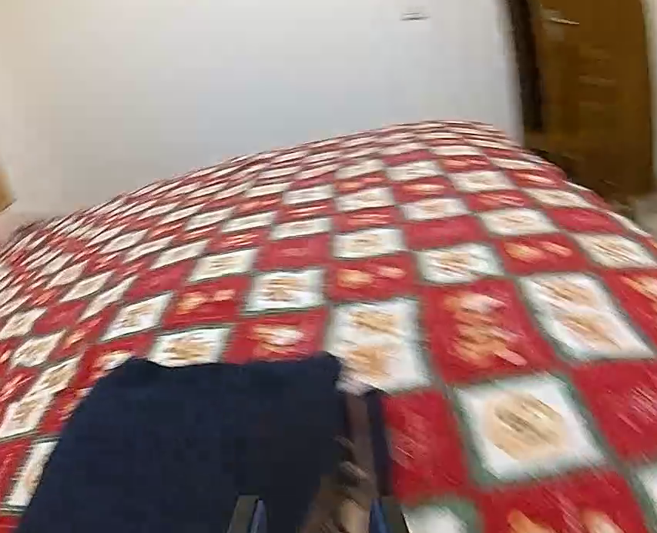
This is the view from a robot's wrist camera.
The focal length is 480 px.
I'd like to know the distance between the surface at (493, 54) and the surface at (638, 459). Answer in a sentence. The distance separating the surface at (493, 54) and the surface at (638, 459) is roughly 228.0 cm.
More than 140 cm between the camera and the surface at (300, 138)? Yes.
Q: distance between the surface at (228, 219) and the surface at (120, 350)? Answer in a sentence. Measured in 3D, the distance from the surface at (228, 219) to the surface at (120, 350) is 39.4 cm.
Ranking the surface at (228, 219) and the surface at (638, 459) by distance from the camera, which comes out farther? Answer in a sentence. Between the surface at (228, 219) and the surface at (638, 459), the object deeper in the scene is the surface at (228, 219).
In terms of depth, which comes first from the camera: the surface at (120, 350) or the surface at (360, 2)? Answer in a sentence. Depth-wise, of the surface at (120, 350) and the surface at (360, 2), the nearer is the surface at (120, 350).
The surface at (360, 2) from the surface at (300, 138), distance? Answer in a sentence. A string stretched from the surface at (360, 2) to the surface at (300, 138) would measure 73.0 cm.
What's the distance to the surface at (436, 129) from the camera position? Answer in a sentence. Looking through the camera, the surface at (436, 129) is about 113.8 cm away.
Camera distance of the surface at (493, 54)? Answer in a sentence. The distance between the camera and the surface at (493, 54) comes out to 207.6 cm.
